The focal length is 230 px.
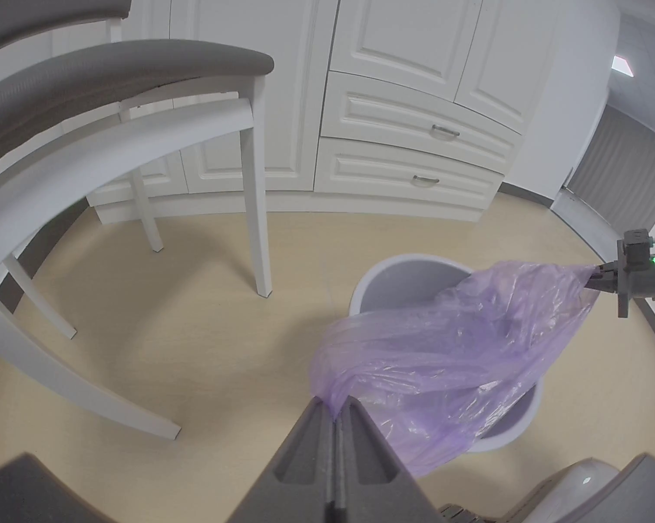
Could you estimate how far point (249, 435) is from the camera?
28.2 cm

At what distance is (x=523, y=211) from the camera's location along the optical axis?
1.31m

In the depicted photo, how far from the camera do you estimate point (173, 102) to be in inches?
18.01

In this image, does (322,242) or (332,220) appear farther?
(332,220)

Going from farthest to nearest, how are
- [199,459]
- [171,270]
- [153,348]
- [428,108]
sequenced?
[428,108], [171,270], [153,348], [199,459]

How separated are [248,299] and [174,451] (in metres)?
0.33

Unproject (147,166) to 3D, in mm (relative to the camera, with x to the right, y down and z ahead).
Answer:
(-542, -298, 550)

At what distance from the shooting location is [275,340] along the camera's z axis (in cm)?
41.7

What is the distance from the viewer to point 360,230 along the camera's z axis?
0.74m

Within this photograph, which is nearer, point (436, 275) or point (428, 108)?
point (436, 275)

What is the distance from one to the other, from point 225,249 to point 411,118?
2.188 feet

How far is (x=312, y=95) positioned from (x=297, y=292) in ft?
1.69

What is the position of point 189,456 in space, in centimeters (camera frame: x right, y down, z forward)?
(-21.9, 29.6, 23.6)

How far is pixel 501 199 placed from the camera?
4.433 feet

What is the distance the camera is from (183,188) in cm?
62.7

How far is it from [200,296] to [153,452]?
1.087 ft

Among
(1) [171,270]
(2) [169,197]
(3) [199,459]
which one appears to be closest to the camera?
(3) [199,459]

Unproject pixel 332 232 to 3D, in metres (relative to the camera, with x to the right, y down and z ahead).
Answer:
(0.014, -0.093, 0.717)

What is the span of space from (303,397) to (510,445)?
1.421ft

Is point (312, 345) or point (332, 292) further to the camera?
point (332, 292)

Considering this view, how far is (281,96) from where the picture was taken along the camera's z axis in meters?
0.52

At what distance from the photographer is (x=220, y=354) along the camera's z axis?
0.38 metres

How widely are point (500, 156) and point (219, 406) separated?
1.16 meters
